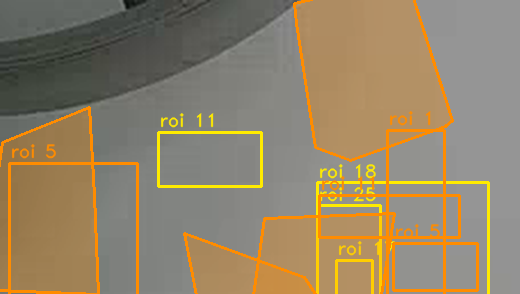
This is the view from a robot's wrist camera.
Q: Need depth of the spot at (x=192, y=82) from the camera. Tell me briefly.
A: Its depth is about 0.225 m.
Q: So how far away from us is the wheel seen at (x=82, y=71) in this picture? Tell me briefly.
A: Close to 0.121 m.
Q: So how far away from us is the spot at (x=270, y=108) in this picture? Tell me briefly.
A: Looks like 0.222 m.
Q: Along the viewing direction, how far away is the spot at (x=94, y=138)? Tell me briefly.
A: It's roughly 0.229 m from the lens.
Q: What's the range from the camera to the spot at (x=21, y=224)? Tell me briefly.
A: The spot at (x=21, y=224) sits about 0.234 m away.
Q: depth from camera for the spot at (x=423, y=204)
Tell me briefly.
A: The depth is 0.219 m.
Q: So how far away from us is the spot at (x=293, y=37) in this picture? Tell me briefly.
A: Maybe 0.220 m.
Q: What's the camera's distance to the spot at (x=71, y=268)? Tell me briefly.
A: About 0.233 m from the camera.
